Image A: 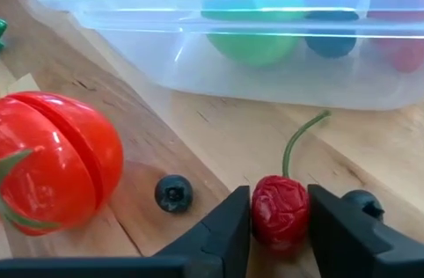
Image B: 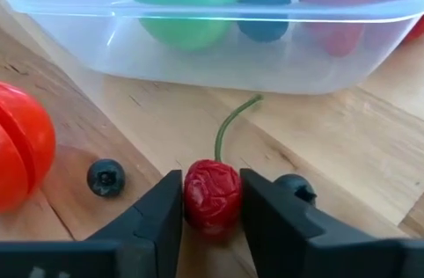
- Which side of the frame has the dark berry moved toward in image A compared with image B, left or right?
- right
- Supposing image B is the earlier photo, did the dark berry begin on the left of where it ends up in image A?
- yes
